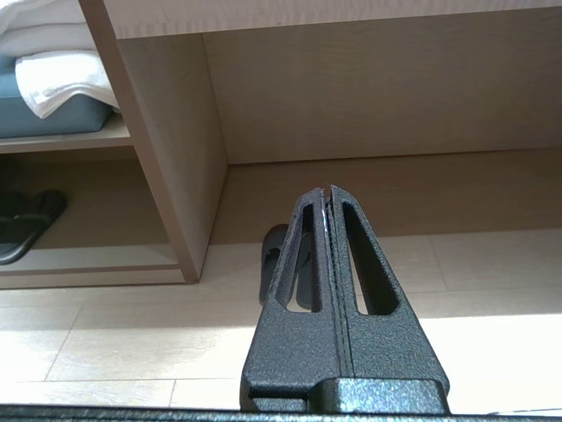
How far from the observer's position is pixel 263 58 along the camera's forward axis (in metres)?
1.119

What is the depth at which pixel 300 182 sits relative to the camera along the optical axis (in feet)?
4.073

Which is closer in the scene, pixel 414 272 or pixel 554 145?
pixel 414 272

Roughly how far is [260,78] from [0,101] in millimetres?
666

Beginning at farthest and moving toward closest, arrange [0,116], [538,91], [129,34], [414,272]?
[538,91] > [414,272] > [0,116] > [129,34]

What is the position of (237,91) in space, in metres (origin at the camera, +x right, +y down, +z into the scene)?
(-0.130, -0.367, 1.182)

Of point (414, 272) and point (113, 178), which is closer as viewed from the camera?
point (414, 272)

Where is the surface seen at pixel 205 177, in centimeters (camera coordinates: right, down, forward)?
(-20.5, -9.3, 106.1)

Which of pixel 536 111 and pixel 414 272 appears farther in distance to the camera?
pixel 536 111

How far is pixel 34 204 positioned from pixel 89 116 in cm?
54.9

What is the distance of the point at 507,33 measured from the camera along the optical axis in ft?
3.430

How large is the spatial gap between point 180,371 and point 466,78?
1.111 metres

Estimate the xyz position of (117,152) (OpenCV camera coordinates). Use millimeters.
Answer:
(-541, -196, 1286)

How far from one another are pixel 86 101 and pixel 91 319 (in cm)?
52.9

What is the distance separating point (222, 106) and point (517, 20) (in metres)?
0.871

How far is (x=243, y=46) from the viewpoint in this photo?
43.33 inches

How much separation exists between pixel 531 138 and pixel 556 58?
256 millimetres

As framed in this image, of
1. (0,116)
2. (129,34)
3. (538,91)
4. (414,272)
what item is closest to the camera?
(129,34)

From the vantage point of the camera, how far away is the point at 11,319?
0.957m

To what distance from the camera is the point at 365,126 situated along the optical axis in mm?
1235

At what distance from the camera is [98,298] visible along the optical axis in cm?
97.9

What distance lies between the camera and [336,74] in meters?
1.137

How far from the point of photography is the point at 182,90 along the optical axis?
89.4cm
